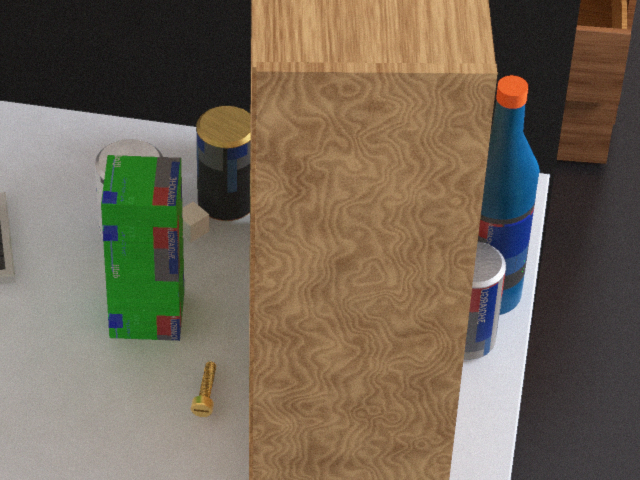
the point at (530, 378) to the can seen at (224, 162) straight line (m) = 1.07
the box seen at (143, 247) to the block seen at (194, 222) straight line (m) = 0.19
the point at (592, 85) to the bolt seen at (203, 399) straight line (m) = 1.41
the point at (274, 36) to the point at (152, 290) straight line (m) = 0.57
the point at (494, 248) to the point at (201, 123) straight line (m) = 0.36
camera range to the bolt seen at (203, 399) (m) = 2.21
